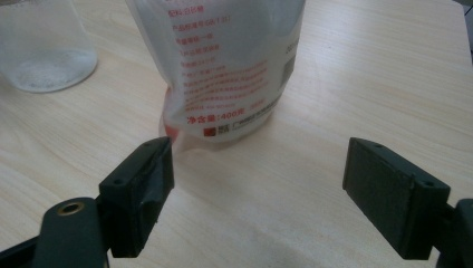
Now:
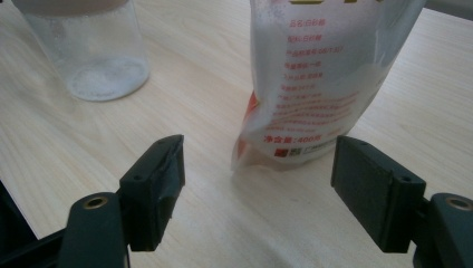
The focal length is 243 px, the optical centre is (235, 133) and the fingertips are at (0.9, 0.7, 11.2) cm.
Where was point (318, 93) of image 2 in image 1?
[221, 65]
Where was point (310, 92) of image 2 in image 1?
[213, 65]
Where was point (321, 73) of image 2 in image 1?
[217, 45]
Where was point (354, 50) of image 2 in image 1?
[243, 18]
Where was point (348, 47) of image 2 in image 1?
[236, 15]
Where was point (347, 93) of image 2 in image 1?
[253, 62]
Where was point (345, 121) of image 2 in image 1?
[264, 91]
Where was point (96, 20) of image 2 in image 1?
out of view
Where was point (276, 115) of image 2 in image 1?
[187, 94]
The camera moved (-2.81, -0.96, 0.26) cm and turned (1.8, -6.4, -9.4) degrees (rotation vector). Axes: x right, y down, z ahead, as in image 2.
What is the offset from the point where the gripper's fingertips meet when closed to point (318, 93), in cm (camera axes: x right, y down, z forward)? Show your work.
Match in image 1: (221, 65)
Lens distortion: small
With the camera's turn undone = (221, 65) rotated by (-1.8, 6.4, 9.4) degrees = (259, 74)
Disparity in x = 259 - 318 = -59 px
Pixels from centre = 259 - 235 = 24 px
Depth = (focal length · move right - pixels from centre · move ahead) / disparity = (243 · (-2.81) - 24 · 0.26) / (-59) = (-682.83 - 6.24) / (-59) = -689.07 / (-59) = 11.7 cm
Right of the camera = (x - centre x) · depth / focal length = (318 - 235) · 11.7 / 243 = 4.0 cm
Down from the camera = (y - centre y) · depth / focal length = (93 - 133) · 11.7 / 243 = -1.9 cm
From the fingertips = (right, down, depth) - fingertips = (4.0, -1.9, 11.7) - (0.9, 0.7, 11.2) = (3.1, -2.6, 0.5) cm
Between the fingers? no
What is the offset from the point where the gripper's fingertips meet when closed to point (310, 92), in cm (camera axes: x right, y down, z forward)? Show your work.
Match in image 1: (213, 65)
Lens distortion: small
With the camera's turn undone = (213, 65) rotated by (-1.8, 6.4, 9.4) degrees = (251, 73)
Disparity in x = 251 - 310 = -59 px
Pixels from centre = 251 - 235 = 16 px
Depth = (focal length · move right - pixels from centre · move ahead) / disparity = (243 · (-2.81) - 16 · 0.26) / (-59) = (-682.83 - 4.16) / (-59) = -686.99 / (-59) = 11.6 cm
Right of the camera = (x - centre x) · depth / focal length = (310 - 235) · 11.6 / 243 = 3.6 cm
Down from the camera = (y - centre y) · depth / focal length = (92 - 133) · 11.6 / 243 = -2.0 cm
From the fingertips = (right, down, depth) - fingertips = (3.6, -2.0, 11.6) - (0.9, 0.7, 11.2) = (2.7, -2.7, 0.4) cm
Between the fingers? no
